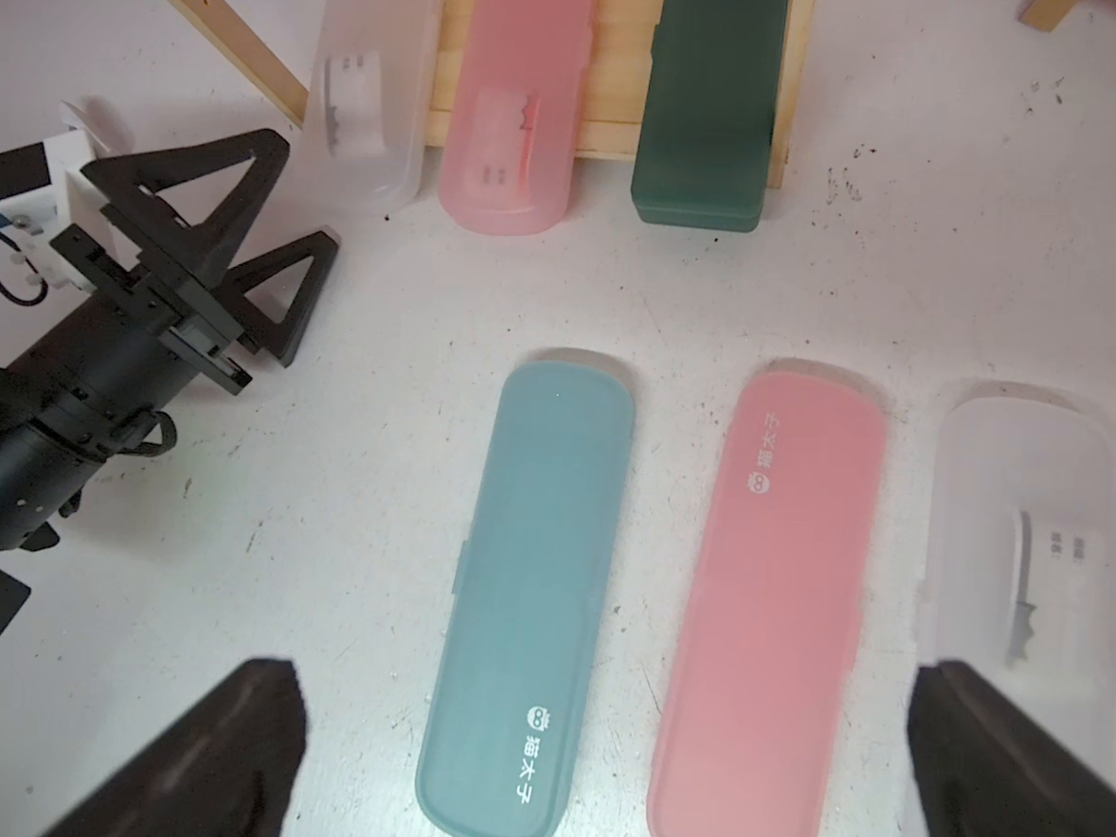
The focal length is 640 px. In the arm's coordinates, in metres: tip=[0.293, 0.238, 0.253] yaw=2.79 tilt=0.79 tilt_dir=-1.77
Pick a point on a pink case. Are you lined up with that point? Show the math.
Pink case: pixel (769, 639)
Spot straight below the gripper: (687, 606)
Gap right in the picture ≈ 0.039 m
Gap up in the picture ≈ -0.012 m
Picture right, in the arm's axes = (cos(yaw), sin(yaw)) = (cos(2.79), sin(2.79)) = (-0.939, 0.344)
Picture up, in the arm's axes = (-sin(yaw), cos(yaw)) = (-0.344, -0.939)
Move = gap right × picture right + gap up × picture up = 0.039 × (-0.939, 0.344) + (-0.012) × (-0.344, -0.939) = (-0.032, 0.025) m
Target = tip + move = (0.293, 0.238) + (-0.032, 0.025) = (0.261, 0.263) m
Length of the move = √((-0.032)² + 0.025²) = 0.041 m
Lined up (within 0.02 m)? 0.041 ≥ 0.02, so no
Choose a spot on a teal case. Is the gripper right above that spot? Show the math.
Teal case: pixel (497, 757)
Spot straight below the gripper: (687, 606)
Gap right in the picture ≈ -0.090 m
Gap up in the picture ≈ -0.064 m
Picture right, in the arm's axes = (cos(yaw), sin(yaw)) = (cos(2.79), sin(2.79)) = (-0.939, 0.344)
Picture up, in the arm's axes = (-sin(yaw), cos(yaw)) = (-0.344, -0.939)
Move = gap right × picture right + gap up × picture up = -0.090 × (-0.939, 0.344) + (-0.064) × (-0.344, -0.939) = (0.107, 0.029) m
Target = tip + move = (0.293, 0.238) + (0.107, 0.029) = (0.400, 0.267) m
Length of the move = √(0.107² + 0.029²) = 0.111 m
Lined up (within 0.02 m)? 0.111 ≥ 0.02, so no
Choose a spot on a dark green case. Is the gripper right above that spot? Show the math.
Dark green case: pixel (718, 40)
Spot straight below the gripper: (687, 606)
Gap right in the picture ≈ 0.026 m
Gap up in the picture ≈ 0.276 m
Picture right, in the arm's axes = (cos(yaw), sin(yaw)) = (cos(2.79), sin(2.79)) = (-0.939, 0.344)
Picture up, in the arm's axes = (-sin(yaw), cos(yaw)) = (-0.344, -0.939)
Move = gap right × picture right + gap up × picture up = 0.026 × (-0.939, 0.344) + 0.276 × (-0.344, -0.939) = (-0.119, -0.250) m
Target = tip + move = (0.293, 0.238) + (-0.119, -0.250) = (0.174, -0.012) m
Length of the move = √((-0.119)² + (-0.250)²) = 0.277 m
Lined up (within 0.02 m)? 0.277 ≥ 0.02, so no
